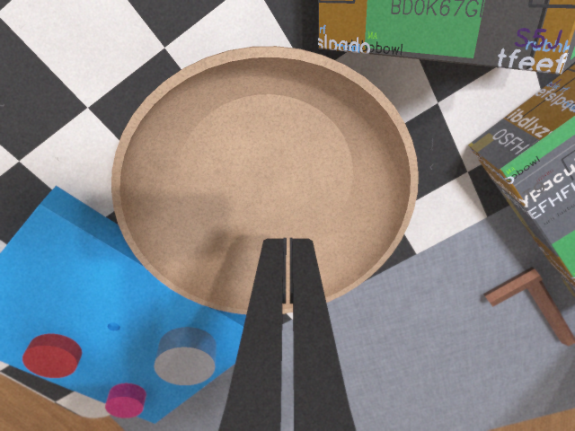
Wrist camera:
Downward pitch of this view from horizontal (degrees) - 57 degrees
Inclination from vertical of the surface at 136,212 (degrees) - 26 degrees
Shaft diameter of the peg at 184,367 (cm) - 3.1 cm
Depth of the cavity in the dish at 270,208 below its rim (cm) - 2.4 cm
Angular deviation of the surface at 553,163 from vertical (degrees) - 90 degrees
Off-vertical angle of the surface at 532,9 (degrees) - 44 degrees
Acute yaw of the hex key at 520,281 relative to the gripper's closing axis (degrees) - 51 degrees
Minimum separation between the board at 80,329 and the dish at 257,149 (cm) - 0.6 cm
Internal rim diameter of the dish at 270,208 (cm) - 11.9 cm
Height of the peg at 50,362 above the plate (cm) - 0.8 cm
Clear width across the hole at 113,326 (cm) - 0.6 cm
